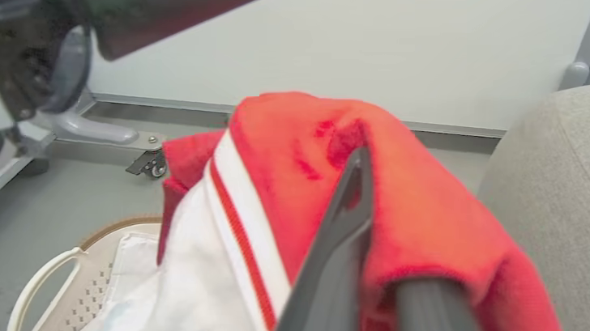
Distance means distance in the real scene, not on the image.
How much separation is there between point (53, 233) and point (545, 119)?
0.76m

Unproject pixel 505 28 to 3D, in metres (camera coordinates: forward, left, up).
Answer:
(0.578, -0.338, 0.220)

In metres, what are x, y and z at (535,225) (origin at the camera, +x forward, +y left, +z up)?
(0.315, -0.204, -0.053)

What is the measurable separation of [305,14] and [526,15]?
0.36 meters

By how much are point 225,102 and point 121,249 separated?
0.38 metres

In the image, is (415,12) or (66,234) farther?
(66,234)

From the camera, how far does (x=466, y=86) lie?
665 mm

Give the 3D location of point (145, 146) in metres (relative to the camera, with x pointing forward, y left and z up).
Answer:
(0.768, 0.265, 0.035)

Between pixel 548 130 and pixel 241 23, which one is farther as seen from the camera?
pixel 241 23

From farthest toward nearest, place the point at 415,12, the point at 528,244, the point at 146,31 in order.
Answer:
the point at 415,12 → the point at 528,244 → the point at 146,31

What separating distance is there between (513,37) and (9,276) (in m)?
0.87

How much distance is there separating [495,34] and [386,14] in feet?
0.60

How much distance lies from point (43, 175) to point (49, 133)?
0.318 ft

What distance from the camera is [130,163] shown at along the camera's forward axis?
83.9 centimetres

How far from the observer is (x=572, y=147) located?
12.35 inches

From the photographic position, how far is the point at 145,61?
0.81 m

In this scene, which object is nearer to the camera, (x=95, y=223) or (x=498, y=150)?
(x=498, y=150)

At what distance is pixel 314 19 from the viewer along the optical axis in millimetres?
657

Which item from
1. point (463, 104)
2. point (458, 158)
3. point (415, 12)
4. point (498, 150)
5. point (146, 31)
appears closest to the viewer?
point (146, 31)

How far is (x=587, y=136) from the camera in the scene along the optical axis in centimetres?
31.1

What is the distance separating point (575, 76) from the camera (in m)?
0.59

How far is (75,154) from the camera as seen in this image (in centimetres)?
87.5

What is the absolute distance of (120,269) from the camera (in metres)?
0.55
